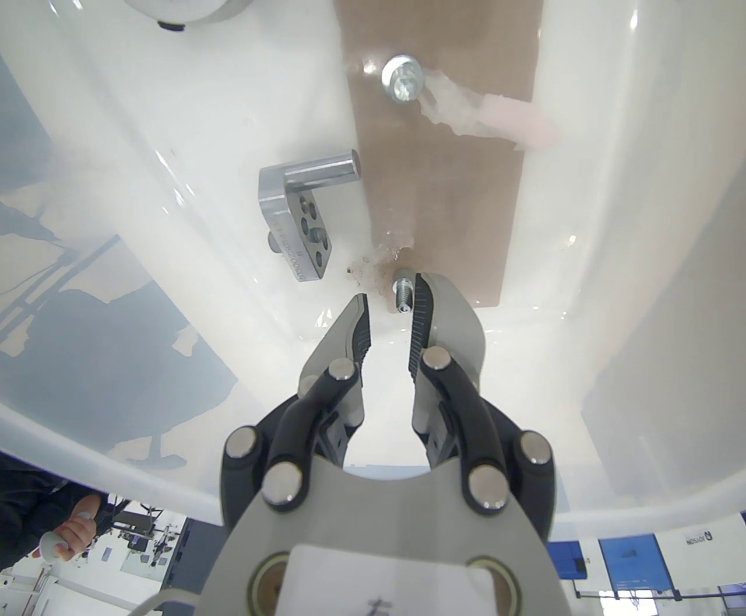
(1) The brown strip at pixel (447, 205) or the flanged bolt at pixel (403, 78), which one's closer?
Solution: the flanged bolt
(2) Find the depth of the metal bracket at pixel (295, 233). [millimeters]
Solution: approx. 99mm
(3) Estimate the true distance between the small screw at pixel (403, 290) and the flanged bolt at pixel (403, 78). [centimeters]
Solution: approx. 8.4cm
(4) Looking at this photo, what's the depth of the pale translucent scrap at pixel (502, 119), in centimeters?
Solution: approx. 9.6cm
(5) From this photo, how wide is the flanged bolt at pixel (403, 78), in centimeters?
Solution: approx. 1.4cm
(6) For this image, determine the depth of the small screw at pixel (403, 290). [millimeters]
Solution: approx. 130mm
